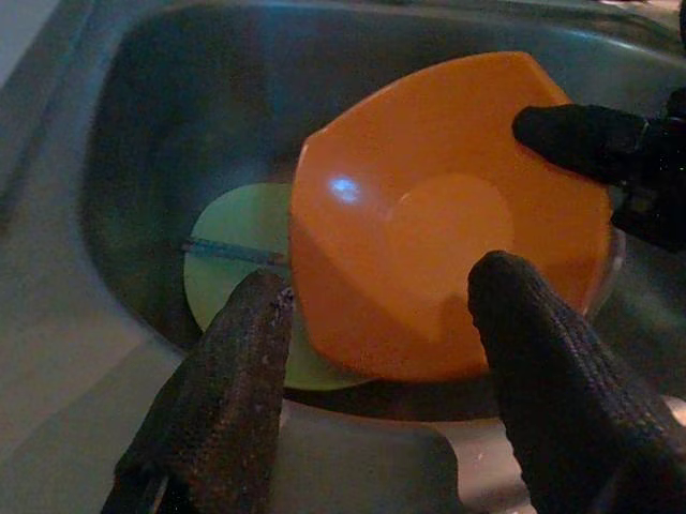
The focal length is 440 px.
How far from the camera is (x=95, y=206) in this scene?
0.157 metres

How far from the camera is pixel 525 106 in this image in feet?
0.771

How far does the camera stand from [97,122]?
0.182 meters

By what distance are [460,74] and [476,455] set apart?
0.763 ft

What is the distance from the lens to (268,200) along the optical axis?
40.0 centimetres

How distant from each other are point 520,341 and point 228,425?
0.052 m

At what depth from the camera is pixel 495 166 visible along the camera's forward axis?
0.817 ft

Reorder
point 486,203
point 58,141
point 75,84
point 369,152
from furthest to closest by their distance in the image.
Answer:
point 369,152
point 486,203
point 75,84
point 58,141

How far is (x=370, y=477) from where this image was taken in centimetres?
8.6

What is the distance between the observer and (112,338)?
0.105m

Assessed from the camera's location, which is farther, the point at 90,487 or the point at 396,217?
the point at 396,217

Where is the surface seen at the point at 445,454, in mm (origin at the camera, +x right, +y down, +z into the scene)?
(21, 41, 91)

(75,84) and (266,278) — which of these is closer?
(266,278)

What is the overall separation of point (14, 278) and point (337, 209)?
0.210 meters

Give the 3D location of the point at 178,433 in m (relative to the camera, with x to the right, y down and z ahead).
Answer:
(-0.023, 0.024, 0.059)

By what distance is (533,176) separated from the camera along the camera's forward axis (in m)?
0.230

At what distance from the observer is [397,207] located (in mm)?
295

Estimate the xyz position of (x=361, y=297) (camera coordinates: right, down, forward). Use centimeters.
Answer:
(0.9, 2.3, 27.0)

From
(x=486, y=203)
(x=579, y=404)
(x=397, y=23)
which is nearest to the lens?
(x=579, y=404)

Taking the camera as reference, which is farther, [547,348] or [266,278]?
[266,278]

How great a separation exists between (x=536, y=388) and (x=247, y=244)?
31.3 centimetres

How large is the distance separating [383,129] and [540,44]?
9.17 inches

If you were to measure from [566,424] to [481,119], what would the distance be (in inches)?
8.82
